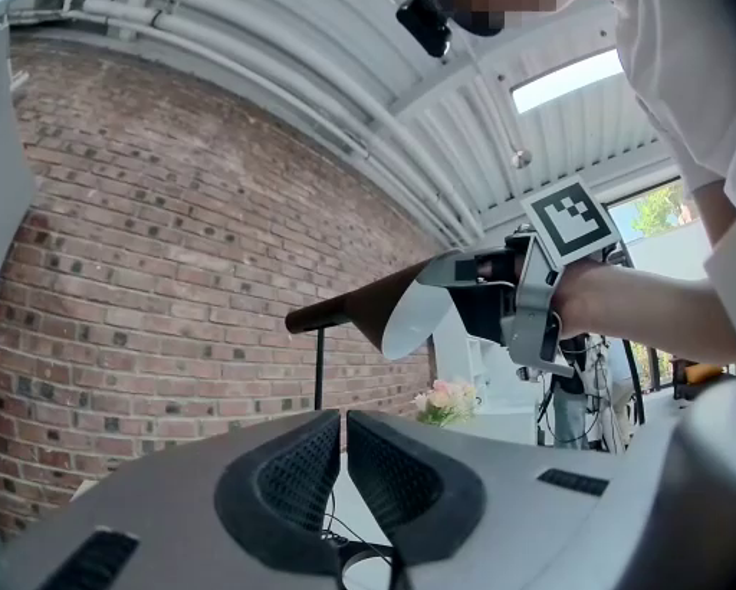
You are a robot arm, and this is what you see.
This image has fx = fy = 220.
Prompt: What's the distance to the spot at pixel (499, 311) from the camera position? Give it in inches.
Response: 8.3 inches

Prompt: Please report the distance between the lens and the spot at pixel (361, 449). Give it in inches.
Response: 3.4 inches

Prompt: Find the depth of the spot at pixel (311, 210). Give it in inches.
Response: 41.7 inches

Prompt: I'm trying to figure out how much farther back the spot at pixel (483, 205) is than the spot at pixel (477, 364). Any idea? Give it in inches.
Response: 43.2 inches

Prompt: Is the camera more than 100 inches away from the spot at pixel (375, 199)? Reply YES or NO.
Response: NO

Prompt: What's the range from the camera to the spot at pixel (453, 255)? Give it in inches.
Response: 8.3 inches

Prompt: Can you estimate how far the spot at pixel (477, 364) is from the spot at pixel (483, 205)? Give it in inches.
Response: 82.3 inches

